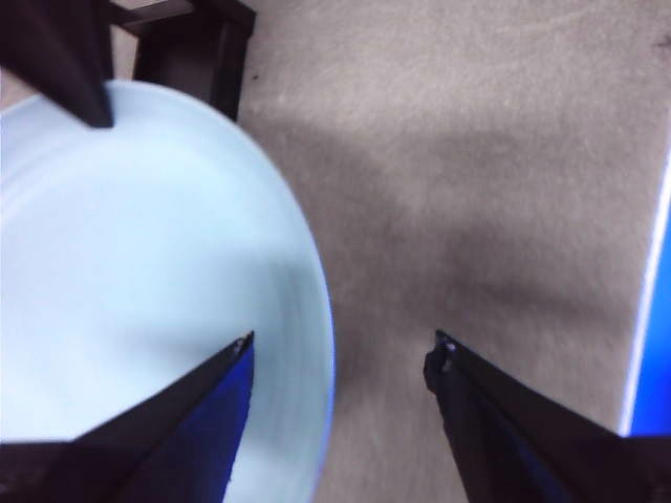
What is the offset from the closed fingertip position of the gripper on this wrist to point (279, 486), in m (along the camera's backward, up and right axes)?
(-0.023, -0.050, -0.021)

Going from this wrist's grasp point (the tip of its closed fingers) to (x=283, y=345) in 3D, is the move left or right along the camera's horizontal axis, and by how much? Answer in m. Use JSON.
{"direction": "left", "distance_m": 0.021}

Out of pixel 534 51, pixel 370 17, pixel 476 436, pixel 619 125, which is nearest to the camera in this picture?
pixel 476 436

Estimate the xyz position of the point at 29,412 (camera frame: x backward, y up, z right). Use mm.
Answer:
(-200, -67, -132)

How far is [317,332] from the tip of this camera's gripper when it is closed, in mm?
28

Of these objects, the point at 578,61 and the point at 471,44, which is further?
the point at 471,44

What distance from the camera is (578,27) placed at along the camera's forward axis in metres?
0.22

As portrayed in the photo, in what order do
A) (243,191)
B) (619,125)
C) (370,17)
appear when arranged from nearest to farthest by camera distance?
(243,191)
(619,125)
(370,17)

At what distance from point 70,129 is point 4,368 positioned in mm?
106

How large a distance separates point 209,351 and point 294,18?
0.775 feet

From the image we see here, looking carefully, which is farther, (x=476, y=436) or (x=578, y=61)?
(x=578, y=61)

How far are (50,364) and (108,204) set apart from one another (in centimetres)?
7.2

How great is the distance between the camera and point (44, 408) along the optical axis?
7.88 inches

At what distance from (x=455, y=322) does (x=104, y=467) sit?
0.19 metres

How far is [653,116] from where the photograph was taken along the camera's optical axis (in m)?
0.20

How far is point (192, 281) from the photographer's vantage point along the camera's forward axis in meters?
0.19

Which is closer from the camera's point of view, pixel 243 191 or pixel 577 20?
pixel 243 191

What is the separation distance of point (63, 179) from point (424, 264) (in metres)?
0.17

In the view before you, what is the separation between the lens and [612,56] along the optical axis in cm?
20.8

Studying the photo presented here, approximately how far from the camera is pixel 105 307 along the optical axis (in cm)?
20.3

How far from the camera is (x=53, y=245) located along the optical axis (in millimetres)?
207

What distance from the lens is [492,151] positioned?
0.23 meters

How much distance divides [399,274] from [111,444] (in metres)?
0.18

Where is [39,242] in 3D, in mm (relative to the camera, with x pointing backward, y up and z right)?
(-208, 4, -132)

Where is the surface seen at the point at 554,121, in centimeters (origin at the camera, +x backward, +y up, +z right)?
(-21.9, 6.0, 9.6)

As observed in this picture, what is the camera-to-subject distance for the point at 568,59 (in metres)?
0.22

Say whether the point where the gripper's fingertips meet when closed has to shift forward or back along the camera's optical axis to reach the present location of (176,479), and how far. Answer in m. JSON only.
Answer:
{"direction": "back", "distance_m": 0.048}
